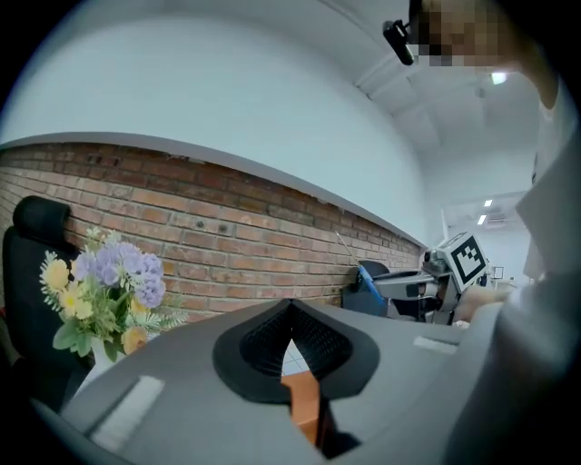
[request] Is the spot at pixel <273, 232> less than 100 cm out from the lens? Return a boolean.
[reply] true
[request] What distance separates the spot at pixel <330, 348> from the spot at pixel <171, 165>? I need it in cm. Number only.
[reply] 66.5
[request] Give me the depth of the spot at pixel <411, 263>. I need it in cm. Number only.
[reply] 139.0
